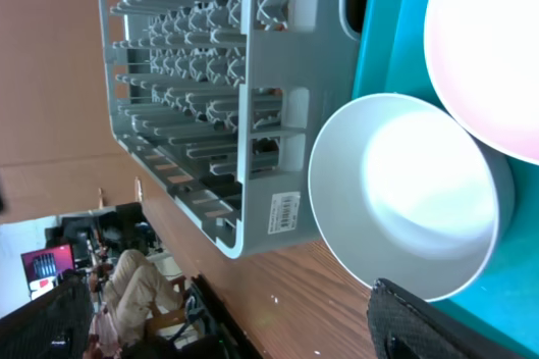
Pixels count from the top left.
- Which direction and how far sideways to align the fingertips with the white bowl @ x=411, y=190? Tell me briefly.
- Best guess: 123 millimetres to the right.
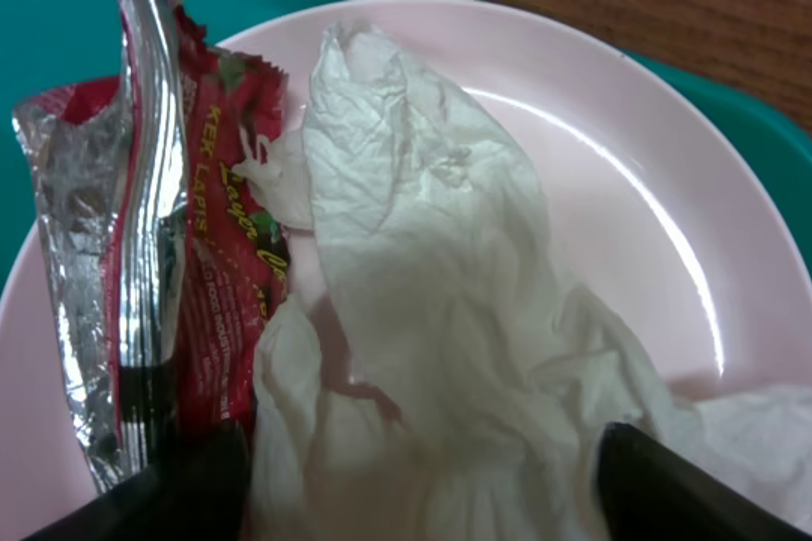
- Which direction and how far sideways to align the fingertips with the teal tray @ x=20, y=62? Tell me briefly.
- Best guess: 119 millimetres to the left.
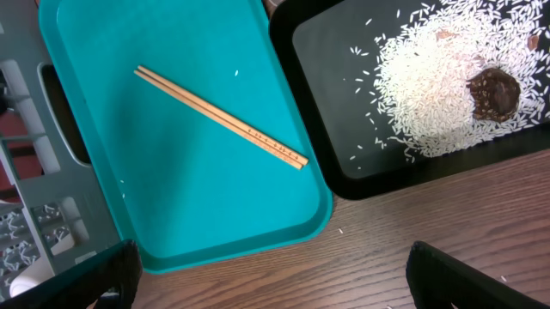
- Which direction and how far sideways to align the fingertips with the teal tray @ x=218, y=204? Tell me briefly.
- Best guess: 67 millimetres to the left.
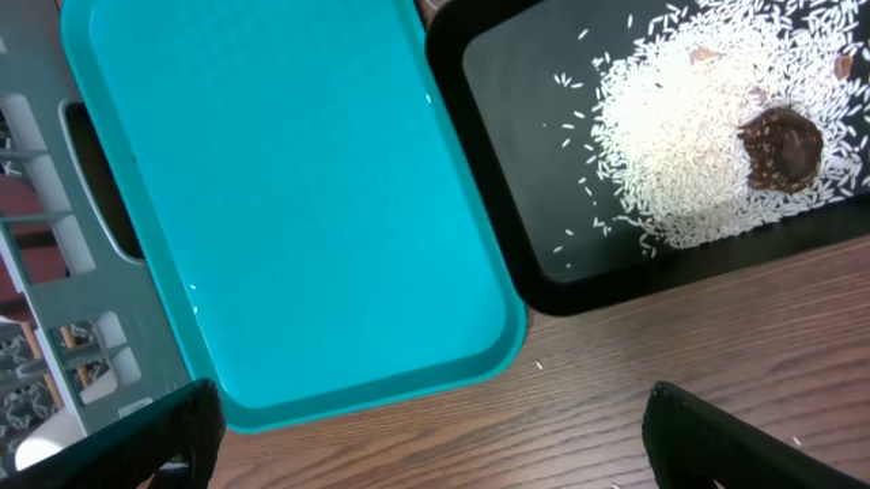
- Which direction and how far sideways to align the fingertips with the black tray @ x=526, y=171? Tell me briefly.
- Best guess: 59 millimetres to the right.
